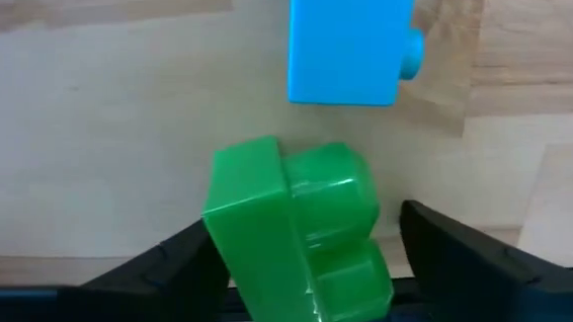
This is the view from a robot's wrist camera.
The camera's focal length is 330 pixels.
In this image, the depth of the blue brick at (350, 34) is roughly 5 centimetres.
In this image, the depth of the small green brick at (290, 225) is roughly 7 centimetres.
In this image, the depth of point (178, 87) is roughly 9 centimetres.
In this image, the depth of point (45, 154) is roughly 10 centimetres.
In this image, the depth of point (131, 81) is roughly 9 centimetres.
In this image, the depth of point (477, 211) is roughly 11 centimetres.
